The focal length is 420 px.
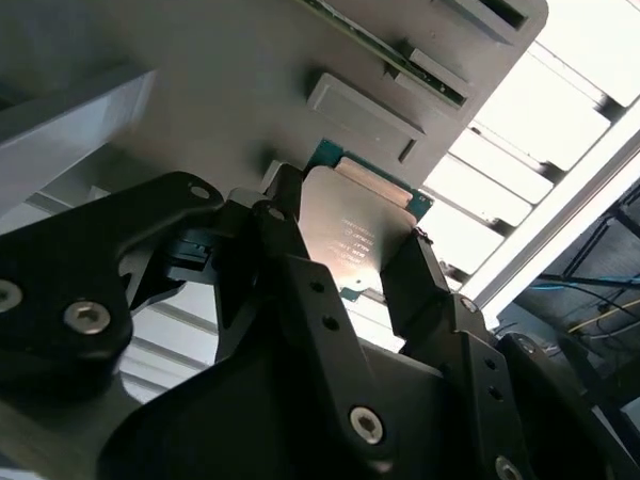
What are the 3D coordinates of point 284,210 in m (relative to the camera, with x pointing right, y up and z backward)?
(-0.010, 0.008, -0.115)

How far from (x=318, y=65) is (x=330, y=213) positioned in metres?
0.088

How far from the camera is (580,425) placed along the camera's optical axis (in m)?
0.088

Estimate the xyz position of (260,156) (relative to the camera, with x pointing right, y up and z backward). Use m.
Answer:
(-0.030, 0.043, -0.216)

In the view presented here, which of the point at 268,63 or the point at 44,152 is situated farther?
the point at 268,63

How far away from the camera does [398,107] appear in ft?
0.660

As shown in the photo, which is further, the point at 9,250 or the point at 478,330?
the point at 478,330

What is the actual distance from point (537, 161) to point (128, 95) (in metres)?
0.205

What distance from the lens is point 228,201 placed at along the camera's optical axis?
0.116 metres

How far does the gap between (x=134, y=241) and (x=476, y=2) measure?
0.498ft

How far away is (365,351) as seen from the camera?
8.5 cm

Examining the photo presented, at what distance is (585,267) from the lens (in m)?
1.228

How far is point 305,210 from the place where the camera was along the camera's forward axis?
0.464 ft

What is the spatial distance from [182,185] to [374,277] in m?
0.080

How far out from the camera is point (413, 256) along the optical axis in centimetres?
14.1

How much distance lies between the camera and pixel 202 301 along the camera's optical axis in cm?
27.5

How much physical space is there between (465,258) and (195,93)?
177mm

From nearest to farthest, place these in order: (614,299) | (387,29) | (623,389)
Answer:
(387,29) → (623,389) → (614,299)

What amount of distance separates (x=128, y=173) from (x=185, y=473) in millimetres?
200

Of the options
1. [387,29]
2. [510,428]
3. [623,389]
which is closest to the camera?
[510,428]

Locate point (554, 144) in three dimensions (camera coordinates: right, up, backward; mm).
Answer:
(123, 50, -219)

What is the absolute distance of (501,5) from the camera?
16.1cm

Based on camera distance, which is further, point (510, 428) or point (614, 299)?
point (614, 299)
